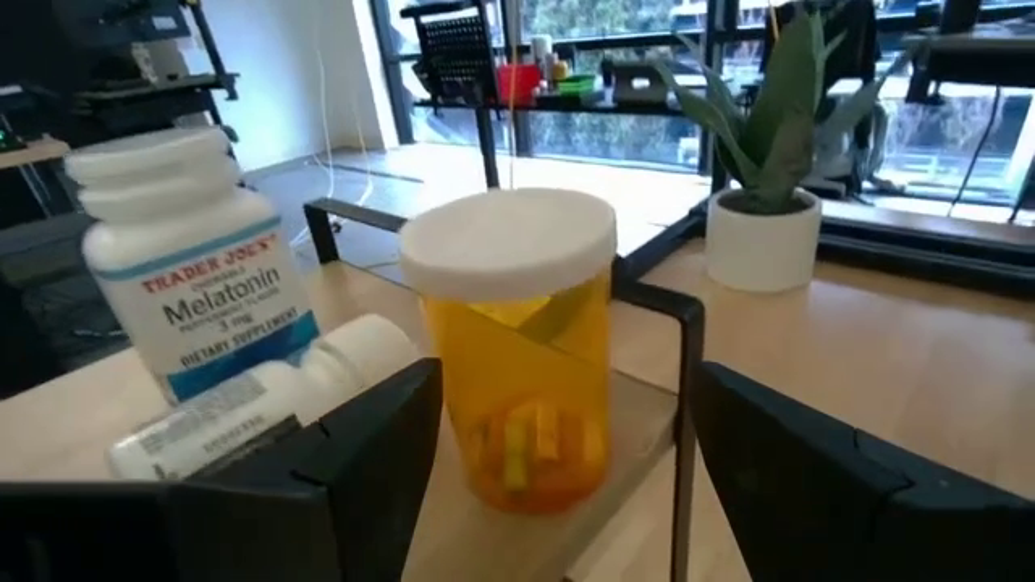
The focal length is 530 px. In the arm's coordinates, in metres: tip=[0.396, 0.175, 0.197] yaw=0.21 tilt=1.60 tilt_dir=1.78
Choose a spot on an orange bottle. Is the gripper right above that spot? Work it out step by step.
Orange bottle: pixel (518, 350)
Going straight down, the gripper lands at: (570, 385)
Error right in the picture ≈ -0.011 m
Error up in the picture ≈ 0.003 m
Picture right, in the arm's axes = (cos(yaw), sin(yaw)) = (cos(0.21), sin(0.21)) = (0.978, 0.208)
Picture up, in the arm's axes = (-sin(yaw), cos(yaw)) = (-0.208, 0.978)
Move = error right * picture right + error up * picture up = -0.011 * (0.978, 0.208) + 0.003 * (-0.208, 0.978) = (-0.011, 0.001) m
New position = tip + move = (0.396, 0.175) + (-0.011, 0.001) = (0.385, 0.176) m
Length of the move = sqrt((-0.011)^2 + 0.001^2) = 0.011 m
Lined up (within 0.02 m)? 0.011 < 0.02, so yes
